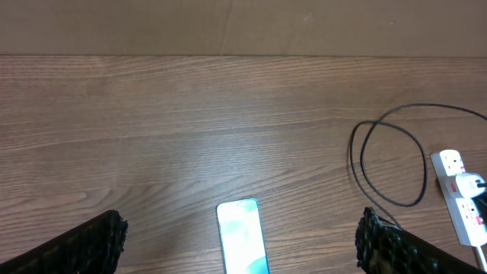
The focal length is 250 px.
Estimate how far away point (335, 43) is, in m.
0.55
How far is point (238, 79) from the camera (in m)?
0.52
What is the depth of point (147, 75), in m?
0.48
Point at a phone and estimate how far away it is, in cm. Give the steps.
Position in the image: (237, 213)
Edges: (221, 241), (262, 235)
Size in pixels = sqrt((262 - 221)^2 + (241 - 235)^2) = 41 px
Real size: about 7.3 cm
Distance = focal length * real size / size in pixels = 250 * 7.3 / 41 = 44.5 cm
